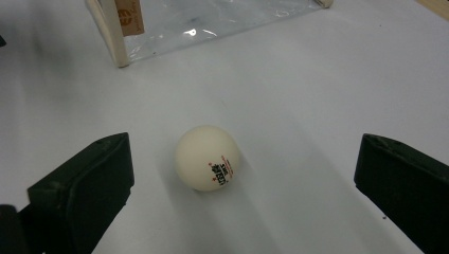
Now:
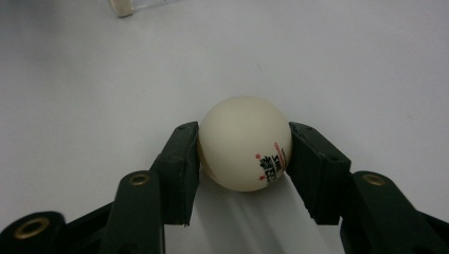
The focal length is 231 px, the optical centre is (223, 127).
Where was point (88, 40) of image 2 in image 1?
[95, 85]
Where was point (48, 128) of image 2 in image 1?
[64, 151]
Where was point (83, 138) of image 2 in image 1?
hidden
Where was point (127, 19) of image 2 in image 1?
[125, 69]
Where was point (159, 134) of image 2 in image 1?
[147, 154]
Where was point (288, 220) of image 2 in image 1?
[238, 214]
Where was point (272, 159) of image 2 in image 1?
[220, 166]
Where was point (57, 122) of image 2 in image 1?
[71, 146]
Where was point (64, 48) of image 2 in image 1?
[76, 91]
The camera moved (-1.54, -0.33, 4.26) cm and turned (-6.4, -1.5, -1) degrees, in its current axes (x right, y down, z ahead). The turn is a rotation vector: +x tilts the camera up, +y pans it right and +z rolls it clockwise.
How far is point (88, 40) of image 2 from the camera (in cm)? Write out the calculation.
Match in image 1: (95, 85)
Lens distortion: small
Without the rotation = (95, 85) rotated by (6.4, 1.5, 1) degrees = (100, 56)
Disparity in y = 56 − 40 = 16 px
Pixels from centre = 56 − 127 = -71 px
Depth = (focal length × move down − pixels from centre × move ahead) / disparity = (231 × (-0.33) − (-71) × 4.26) / 16 = (-76.23 − (-302.46)) / 16 = 226.23 / 16 = 14.1 cm
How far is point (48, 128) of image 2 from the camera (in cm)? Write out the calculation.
Match in image 1: (64, 151)
Lens distortion: small
Without the rotation = (64, 151) rotated by (6.4, 1.5, 1) degrees = (73, 122)
Disparity in x = 73 − 48 = 25 px
Pixels from centre = 73 − 223 = -150 px
Depth = (focal length × move right − pixels from centre × move ahead) / disparity = (231 × (-1.54) − (-150) × 4.26) / 25 = (-355.74 − (-639)) / 25 = 283.26 / 25 = 11.3 cm
